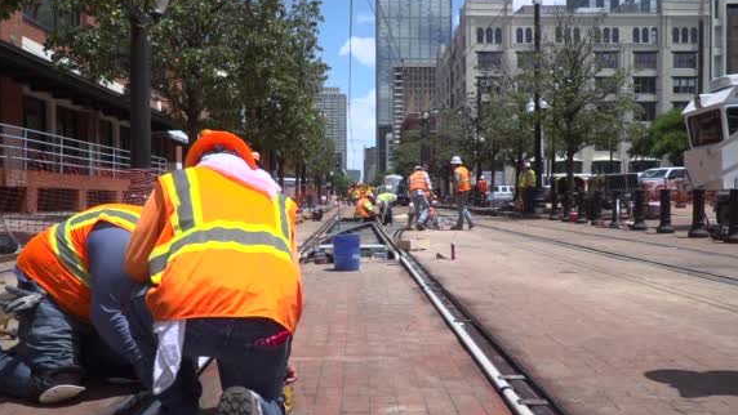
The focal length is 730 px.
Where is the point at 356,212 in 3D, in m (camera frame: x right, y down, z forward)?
(-0.39, 0.15, 23.48)

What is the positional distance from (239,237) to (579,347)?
390 cm

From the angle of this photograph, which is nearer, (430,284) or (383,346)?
(383,346)

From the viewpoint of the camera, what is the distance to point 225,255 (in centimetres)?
282

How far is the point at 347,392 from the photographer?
475cm

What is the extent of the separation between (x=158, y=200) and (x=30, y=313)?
1814 mm

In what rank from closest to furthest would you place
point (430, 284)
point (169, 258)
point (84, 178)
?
point (169, 258), point (430, 284), point (84, 178)

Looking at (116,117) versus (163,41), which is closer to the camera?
(163,41)

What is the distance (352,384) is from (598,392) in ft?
5.22

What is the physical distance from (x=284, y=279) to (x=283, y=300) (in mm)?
102

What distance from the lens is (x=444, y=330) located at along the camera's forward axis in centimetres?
673

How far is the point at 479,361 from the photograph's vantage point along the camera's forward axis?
5.36 meters

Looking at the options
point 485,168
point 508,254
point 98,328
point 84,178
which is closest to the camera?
point 98,328

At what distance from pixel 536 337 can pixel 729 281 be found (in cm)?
466

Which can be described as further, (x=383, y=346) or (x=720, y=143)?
(x=720, y=143)

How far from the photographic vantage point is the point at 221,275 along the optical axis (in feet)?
9.03

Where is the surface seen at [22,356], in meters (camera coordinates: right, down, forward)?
(-2.07, 0.89, 4.36)

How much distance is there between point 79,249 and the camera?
13.4 feet

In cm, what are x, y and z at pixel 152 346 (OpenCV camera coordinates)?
(-93, 59, 313)

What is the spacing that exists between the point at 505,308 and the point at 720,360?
270cm

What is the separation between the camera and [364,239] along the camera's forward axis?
17.9 metres

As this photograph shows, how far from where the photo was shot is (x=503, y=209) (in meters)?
38.8

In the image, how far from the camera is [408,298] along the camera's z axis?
870cm
